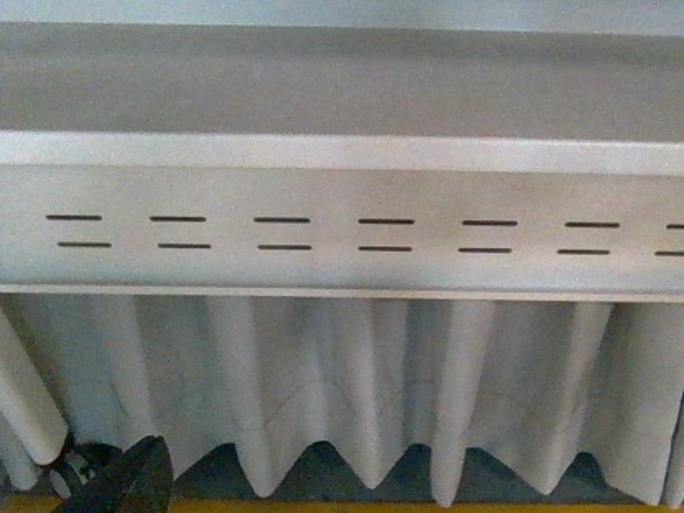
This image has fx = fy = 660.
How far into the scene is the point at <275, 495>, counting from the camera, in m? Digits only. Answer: 0.817
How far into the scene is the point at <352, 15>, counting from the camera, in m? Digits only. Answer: 0.546
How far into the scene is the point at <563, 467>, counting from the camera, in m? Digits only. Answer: 0.763
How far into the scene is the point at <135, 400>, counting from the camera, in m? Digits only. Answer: 0.711
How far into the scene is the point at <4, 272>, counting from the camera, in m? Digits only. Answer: 0.529
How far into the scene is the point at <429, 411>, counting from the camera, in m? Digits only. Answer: 0.767
